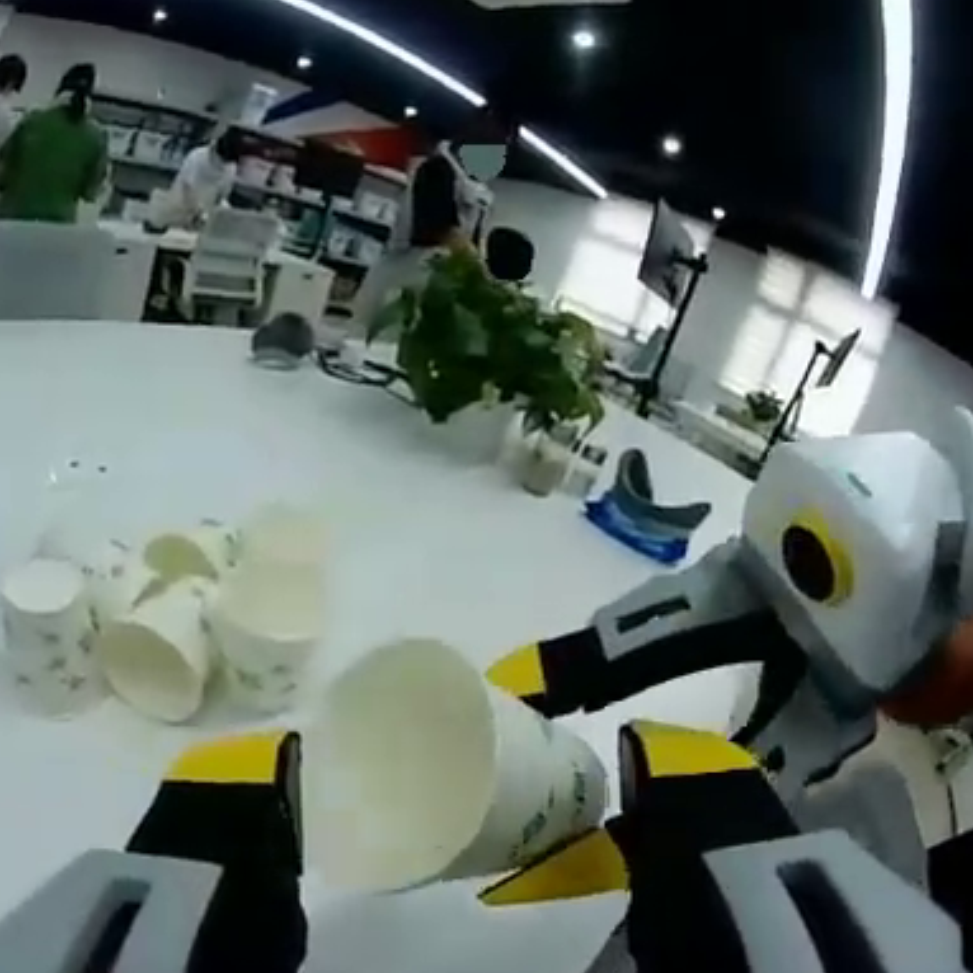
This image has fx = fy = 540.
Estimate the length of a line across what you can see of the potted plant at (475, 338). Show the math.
Physical span: about 30.3 cm
Endpoints: (424, 287), (560, 423)
Apparent span = sqrt((560 - 424)^2 + (423 - 287)^2) = 192 px
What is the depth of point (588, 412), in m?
0.849
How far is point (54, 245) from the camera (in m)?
0.746
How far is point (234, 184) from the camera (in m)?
3.625
